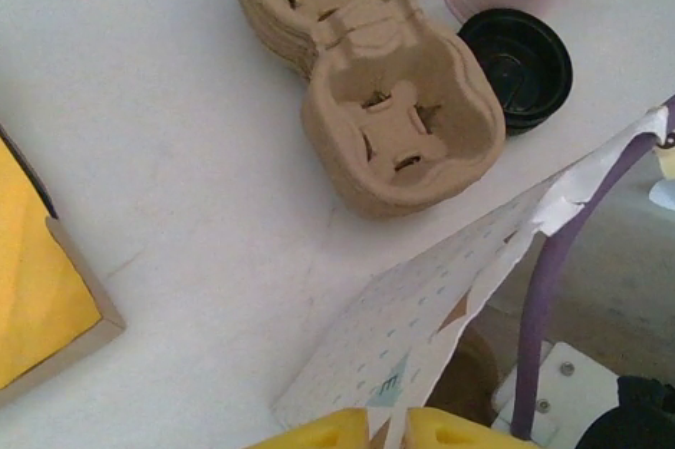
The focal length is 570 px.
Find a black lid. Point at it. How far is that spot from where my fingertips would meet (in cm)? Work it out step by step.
Where the fingertips would meet: at (386, 437), depth: about 9.4 cm
Black lid: at (524, 59), depth: about 42.0 cm
Ahead = object depth - fingertip depth = 42.0 - 9.4 = 32.6 cm
Right of the fingertips: about 10.9 cm
Down from the fingertips: about -16.0 cm
Straight-line distance = sqrt(ahead^2 + right^2 + down^2) = sqrt(32.6^2 + 10.9^2 + (-16.0)^2) = 37.9 cm
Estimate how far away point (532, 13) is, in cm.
42.1
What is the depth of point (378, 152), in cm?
35.7
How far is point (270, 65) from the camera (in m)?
0.397
